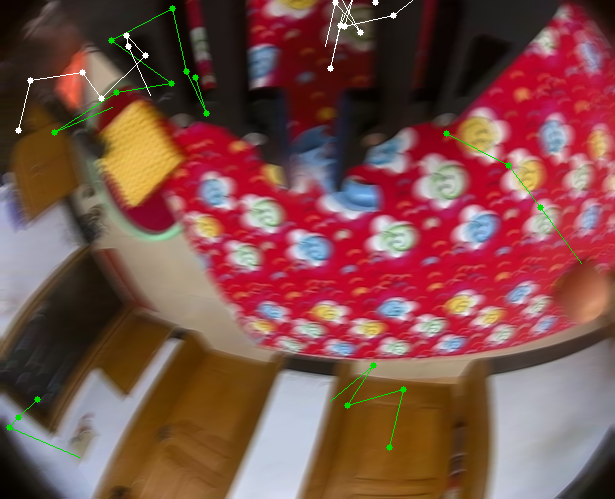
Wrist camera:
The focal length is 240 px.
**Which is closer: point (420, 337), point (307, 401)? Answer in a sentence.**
The nearer one is point (420, 337).

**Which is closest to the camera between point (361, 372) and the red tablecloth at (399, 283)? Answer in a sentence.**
Pretty sure it's the red tablecloth at (399, 283).

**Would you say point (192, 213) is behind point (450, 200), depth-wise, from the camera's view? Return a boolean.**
True

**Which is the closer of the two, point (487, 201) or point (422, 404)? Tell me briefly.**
point (487, 201)

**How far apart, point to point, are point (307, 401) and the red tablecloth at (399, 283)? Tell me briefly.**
51.2 inches or so.

